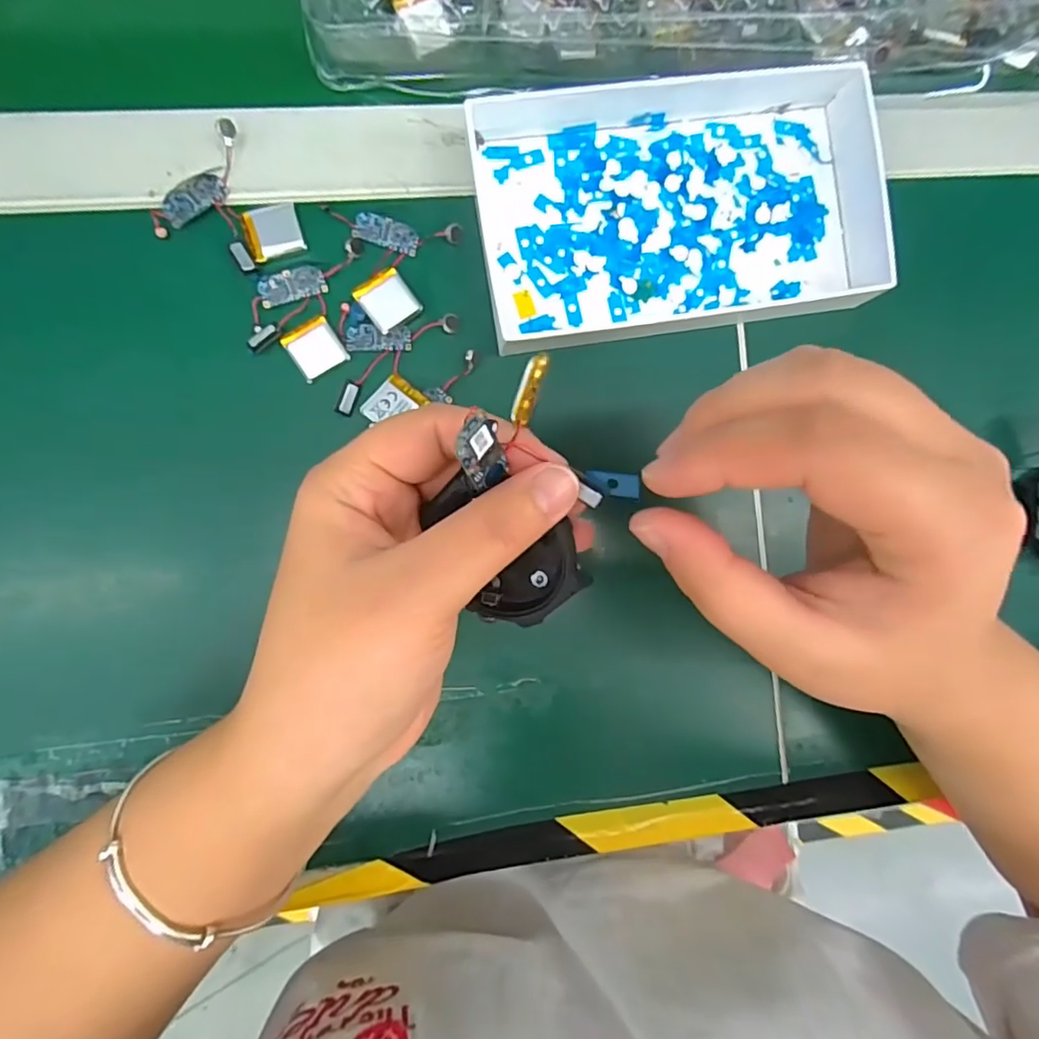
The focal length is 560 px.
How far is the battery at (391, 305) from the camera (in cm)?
24.6
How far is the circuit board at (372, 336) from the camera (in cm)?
24.6
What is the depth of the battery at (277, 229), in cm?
24.1
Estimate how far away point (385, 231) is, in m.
0.245
